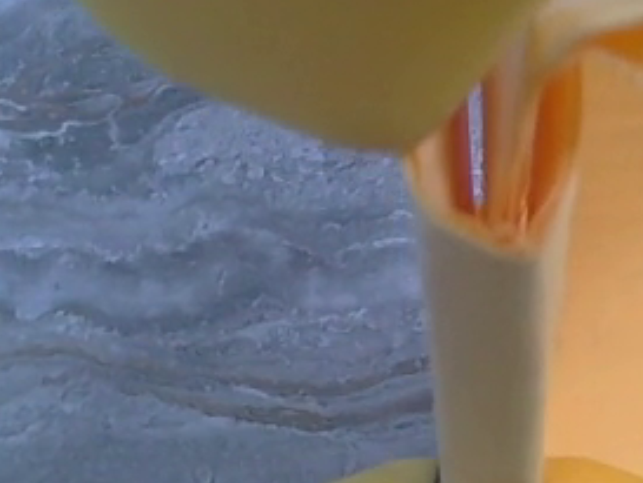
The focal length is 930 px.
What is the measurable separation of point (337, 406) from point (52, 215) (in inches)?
3.20

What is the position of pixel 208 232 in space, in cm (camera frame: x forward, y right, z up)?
(19.1, -2.2, 0.2)

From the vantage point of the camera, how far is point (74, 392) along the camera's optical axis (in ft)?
0.546

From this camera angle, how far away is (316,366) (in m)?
0.162

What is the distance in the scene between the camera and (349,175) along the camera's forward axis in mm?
198

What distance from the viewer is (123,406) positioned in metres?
0.162

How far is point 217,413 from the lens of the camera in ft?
0.518

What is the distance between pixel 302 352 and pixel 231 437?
19 mm

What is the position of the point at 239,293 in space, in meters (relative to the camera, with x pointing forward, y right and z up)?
(0.177, -0.015, -0.009)

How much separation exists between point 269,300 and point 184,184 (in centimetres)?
4.1

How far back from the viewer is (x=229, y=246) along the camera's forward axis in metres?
0.187

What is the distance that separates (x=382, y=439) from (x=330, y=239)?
0.048m

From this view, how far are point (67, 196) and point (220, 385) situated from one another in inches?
2.61

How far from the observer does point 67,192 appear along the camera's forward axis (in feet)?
0.681

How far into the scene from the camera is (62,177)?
21.1 centimetres

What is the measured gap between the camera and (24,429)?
162mm

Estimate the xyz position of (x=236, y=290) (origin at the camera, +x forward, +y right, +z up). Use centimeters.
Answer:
(17.8, -1.5, -0.9)

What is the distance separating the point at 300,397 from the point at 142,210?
62 mm
